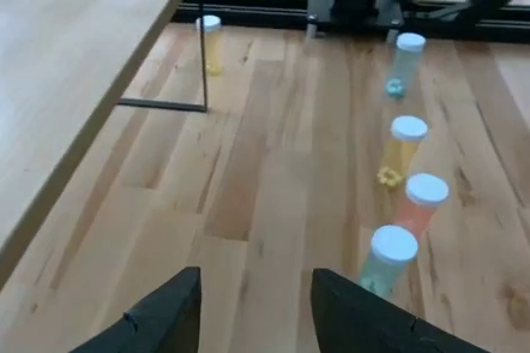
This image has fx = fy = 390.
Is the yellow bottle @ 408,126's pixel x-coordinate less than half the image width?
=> no
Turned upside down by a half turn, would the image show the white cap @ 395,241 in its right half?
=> no
